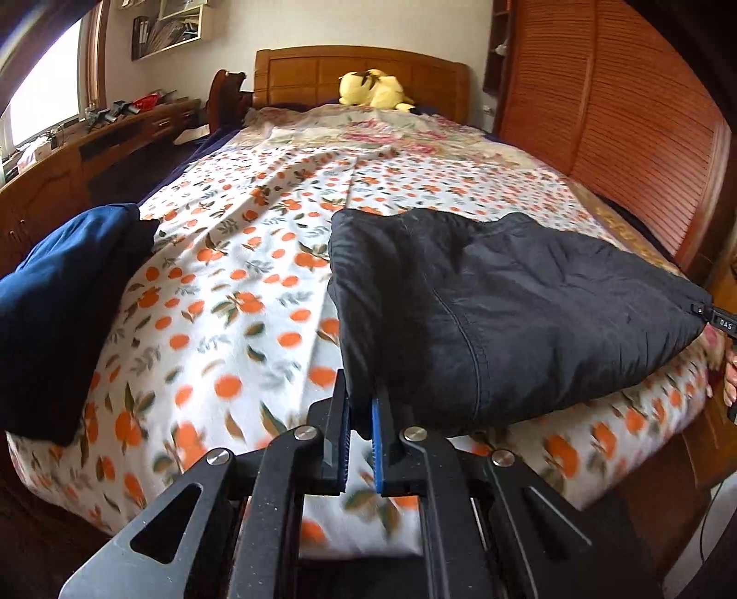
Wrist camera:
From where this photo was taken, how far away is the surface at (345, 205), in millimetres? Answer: The camera is 451 mm from the surface at (345, 205).
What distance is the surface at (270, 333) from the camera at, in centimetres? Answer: It's 22.9 cm away.
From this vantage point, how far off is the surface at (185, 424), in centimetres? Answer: It's roughly 15.4 cm from the lens.
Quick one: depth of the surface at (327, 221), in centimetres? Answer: Estimated at 39.6 cm.
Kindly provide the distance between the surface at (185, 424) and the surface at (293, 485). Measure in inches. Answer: I'd say 5.8 in.
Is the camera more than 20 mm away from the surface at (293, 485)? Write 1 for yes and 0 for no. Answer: 1
